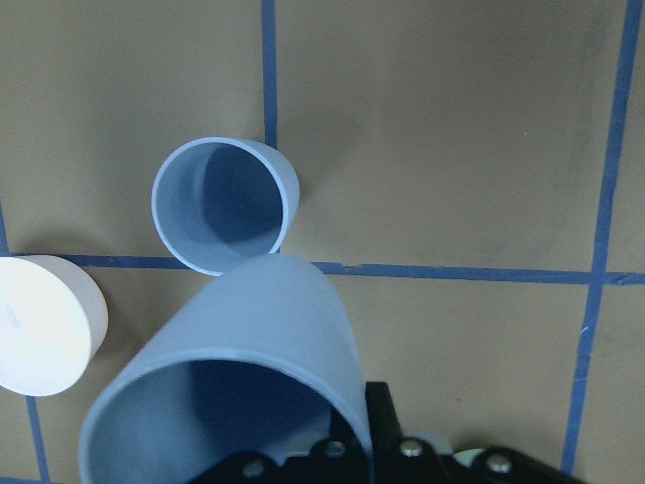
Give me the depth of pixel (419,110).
33.2 centimetres
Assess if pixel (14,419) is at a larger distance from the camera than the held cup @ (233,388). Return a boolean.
true
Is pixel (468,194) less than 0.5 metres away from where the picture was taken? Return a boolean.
true
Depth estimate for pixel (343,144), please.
34.5 centimetres
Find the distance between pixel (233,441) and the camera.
18.5 centimetres
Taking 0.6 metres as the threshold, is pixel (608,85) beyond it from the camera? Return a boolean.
false
